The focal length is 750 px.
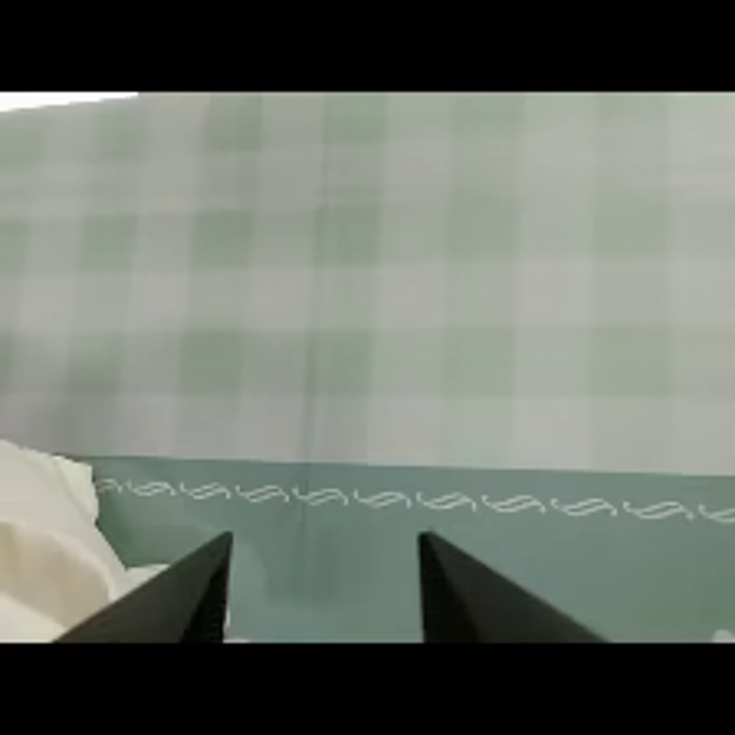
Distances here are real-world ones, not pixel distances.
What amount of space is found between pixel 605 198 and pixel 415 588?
0.24 metres

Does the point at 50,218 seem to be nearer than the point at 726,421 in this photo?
No

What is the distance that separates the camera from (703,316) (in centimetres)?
38.7

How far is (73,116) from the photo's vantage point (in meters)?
0.52

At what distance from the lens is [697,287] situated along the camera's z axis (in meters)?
0.39

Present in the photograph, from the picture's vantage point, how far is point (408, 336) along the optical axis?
42.4cm

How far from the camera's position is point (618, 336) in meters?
0.40

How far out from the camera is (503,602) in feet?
0.49

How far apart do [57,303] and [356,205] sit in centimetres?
20.3

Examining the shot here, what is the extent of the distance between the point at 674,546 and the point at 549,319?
5.15 inches

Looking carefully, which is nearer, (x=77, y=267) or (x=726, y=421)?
(x=726, y=421)

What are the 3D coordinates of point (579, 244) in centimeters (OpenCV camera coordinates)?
(14.2, -9.0, 41.2)

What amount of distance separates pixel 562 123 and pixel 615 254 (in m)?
0.09

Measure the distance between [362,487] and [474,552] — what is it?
0.226 ft

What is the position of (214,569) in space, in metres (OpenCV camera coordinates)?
(-0.023, 0.036, 0.170)

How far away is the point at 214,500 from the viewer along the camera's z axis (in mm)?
436

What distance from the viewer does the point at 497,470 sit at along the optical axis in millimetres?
396

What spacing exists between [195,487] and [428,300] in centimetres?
17.3

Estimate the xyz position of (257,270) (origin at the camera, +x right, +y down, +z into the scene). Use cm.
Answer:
(-3.7, -8.4, 45.7)

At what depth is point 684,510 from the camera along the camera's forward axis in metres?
0.37
